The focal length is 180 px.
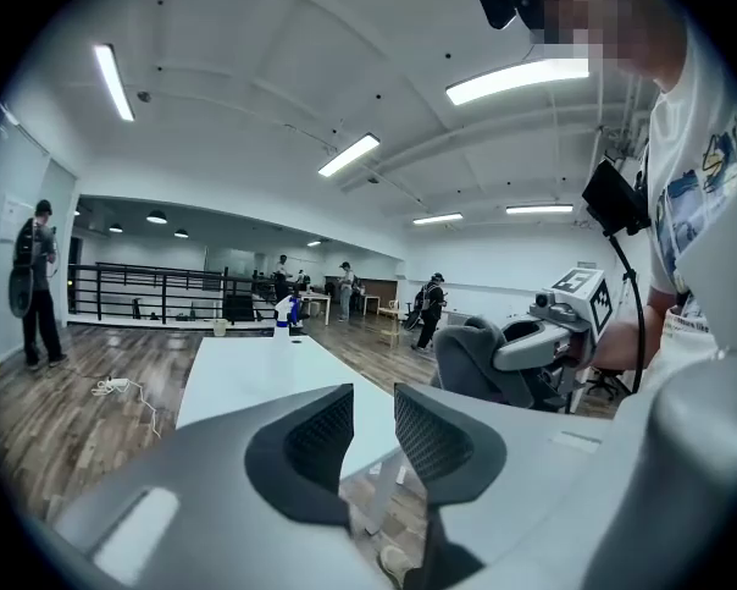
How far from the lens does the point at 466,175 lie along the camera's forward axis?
285.1 cm

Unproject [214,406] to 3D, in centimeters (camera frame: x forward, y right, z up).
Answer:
(36.4, -41.2, -29.4)

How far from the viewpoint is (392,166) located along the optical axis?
295.3cm

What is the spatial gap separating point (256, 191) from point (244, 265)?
3.441 m

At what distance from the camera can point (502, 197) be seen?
287.3cm

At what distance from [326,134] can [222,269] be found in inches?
204.98

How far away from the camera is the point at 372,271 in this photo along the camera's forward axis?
5.913 m

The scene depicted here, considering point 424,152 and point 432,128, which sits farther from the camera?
point 424,152

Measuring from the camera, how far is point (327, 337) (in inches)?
135.66

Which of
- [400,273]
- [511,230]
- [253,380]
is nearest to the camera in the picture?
[253,380]

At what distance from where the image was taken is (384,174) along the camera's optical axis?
10.258 ft

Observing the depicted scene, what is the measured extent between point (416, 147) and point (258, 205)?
2.921m

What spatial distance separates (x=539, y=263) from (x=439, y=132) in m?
3.421

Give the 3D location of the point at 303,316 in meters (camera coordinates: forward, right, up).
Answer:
(3.164, -1.157, -0.388)

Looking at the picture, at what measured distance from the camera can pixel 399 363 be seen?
2.659 metres

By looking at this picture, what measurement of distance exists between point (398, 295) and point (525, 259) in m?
3.622

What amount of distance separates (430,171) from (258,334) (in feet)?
14.289

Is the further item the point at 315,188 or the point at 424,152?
the point at 315,188

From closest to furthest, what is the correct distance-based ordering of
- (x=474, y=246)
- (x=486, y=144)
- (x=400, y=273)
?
(x=486, y=144) → (x=474, y=246) → (x=400, y=273)

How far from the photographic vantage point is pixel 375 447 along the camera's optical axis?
0.347 meters

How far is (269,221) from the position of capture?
3160 millimetres

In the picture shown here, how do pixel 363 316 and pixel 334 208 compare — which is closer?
pixel 334 208

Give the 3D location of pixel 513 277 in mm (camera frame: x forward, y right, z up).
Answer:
(3620, 3359, 405)
